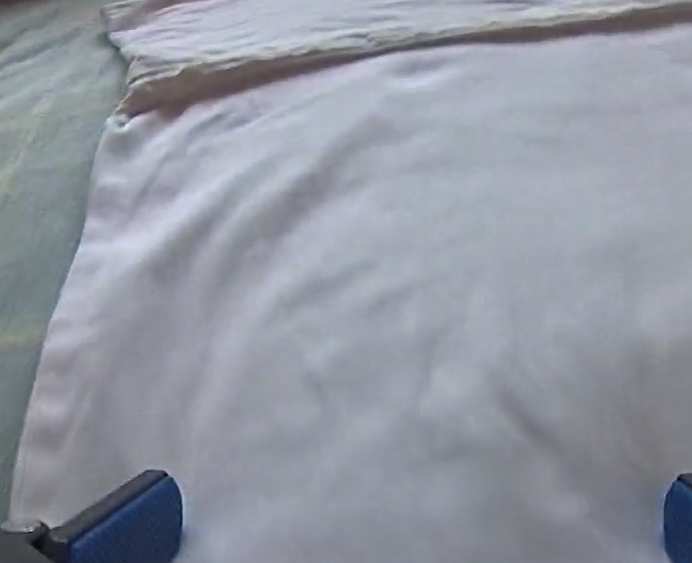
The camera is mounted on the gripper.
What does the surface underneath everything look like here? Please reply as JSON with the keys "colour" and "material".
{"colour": "pale green with faint yellowish lines", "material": "fabric"}
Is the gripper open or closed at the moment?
The gripper is open, with its two jaws wide apart.
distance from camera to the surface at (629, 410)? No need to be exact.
roughly 6 in
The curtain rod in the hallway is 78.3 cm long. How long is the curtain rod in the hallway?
The curtain rod in the hallway is 78.3 cm long.
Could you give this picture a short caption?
Gripper over wrinkled white fabric
